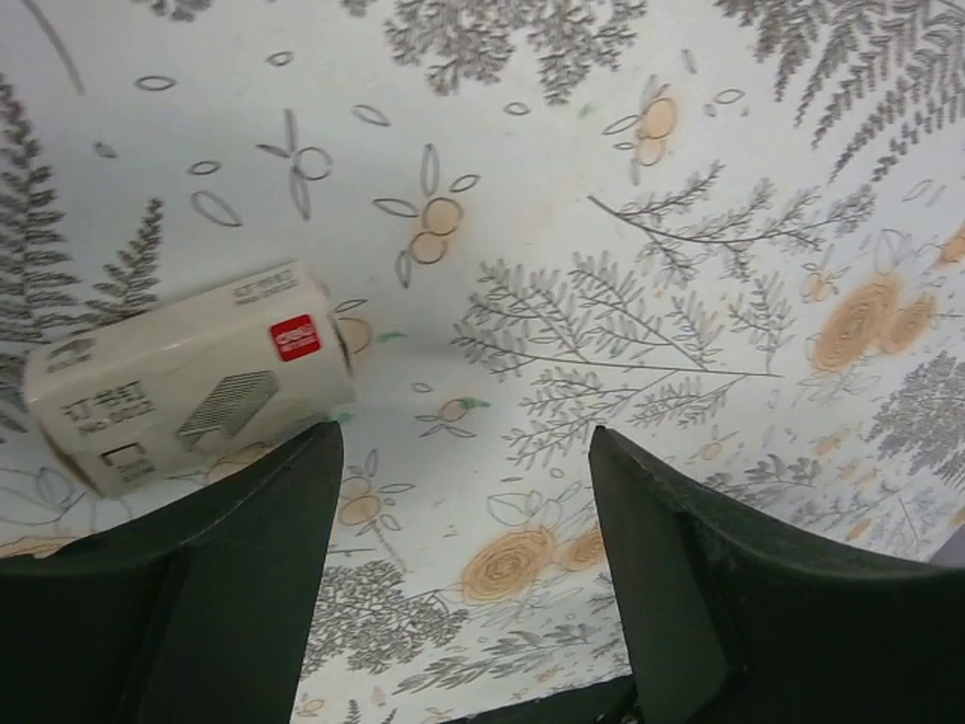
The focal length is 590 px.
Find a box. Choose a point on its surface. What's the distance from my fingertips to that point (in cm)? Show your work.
Where the fingertips would meet: pixel (465, 439), depth: about 14.9 cm
Box: pixel (142, 398), depth: about 10.9 cm
Ahead = object depth - fingertip depth = 10.9 - 14.9 = -4.0 cm
Right of the fingertips: about -6.0 cm
Down from the fingertips: about -1.2 cm
Straight-line distance = sqrt(ahead^2 + right^2 + down^2) = sqrt((-4.0)^2 + (-6.0)^2 + (-1.2)^2) = 7.3 cm
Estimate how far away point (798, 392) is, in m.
0.251
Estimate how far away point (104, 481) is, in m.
0.116
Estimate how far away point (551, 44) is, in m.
0.124
